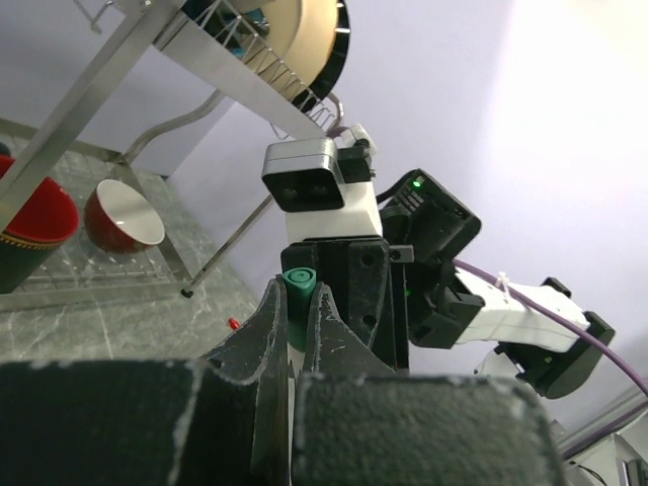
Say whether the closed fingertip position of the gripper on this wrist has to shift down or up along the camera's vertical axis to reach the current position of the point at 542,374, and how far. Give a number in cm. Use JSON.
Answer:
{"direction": "down", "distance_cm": 13.7}

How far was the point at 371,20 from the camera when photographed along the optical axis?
33.81 inches

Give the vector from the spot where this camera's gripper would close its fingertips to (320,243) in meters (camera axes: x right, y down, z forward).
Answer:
(0.005, -0.019, 0.082)

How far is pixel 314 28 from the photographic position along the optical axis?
450mm

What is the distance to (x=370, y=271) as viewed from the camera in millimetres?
214

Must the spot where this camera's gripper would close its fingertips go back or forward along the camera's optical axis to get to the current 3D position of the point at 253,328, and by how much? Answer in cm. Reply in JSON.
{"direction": "back", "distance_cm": 5.1}

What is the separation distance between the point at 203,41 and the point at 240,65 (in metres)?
0.050

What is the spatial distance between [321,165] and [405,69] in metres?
0.739

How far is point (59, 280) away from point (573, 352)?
63.3 centimetres

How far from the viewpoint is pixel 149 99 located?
2.592 feet

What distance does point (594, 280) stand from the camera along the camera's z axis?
29.68 inches

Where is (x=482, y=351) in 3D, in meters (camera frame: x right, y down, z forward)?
(0.326, 0.217, 0.806)

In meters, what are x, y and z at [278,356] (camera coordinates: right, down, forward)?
(-0.009, 0.023, 0.082)

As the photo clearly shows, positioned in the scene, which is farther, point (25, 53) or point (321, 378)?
point (25, 53)

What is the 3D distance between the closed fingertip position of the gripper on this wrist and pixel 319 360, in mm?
71

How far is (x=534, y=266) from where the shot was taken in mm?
782

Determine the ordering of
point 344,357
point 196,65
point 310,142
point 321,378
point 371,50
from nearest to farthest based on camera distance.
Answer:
point 321,378 → point 344,357 → point 310,142 → point 196,65 → point 371,50

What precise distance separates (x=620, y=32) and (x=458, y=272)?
0.688m

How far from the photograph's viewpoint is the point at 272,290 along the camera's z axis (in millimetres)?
131

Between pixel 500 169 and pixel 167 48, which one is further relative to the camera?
pixel 500 169

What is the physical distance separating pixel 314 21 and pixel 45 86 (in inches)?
18.09

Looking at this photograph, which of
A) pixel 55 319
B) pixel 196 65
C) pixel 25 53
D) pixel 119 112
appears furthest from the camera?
pixel 119 112

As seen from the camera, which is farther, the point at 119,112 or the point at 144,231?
the point at 119,112

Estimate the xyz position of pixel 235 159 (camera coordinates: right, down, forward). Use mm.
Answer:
(-211, -208, 957)

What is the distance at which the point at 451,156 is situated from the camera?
0.820m

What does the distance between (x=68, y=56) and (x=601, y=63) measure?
93.3cm

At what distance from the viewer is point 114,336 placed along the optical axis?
20.06 inches
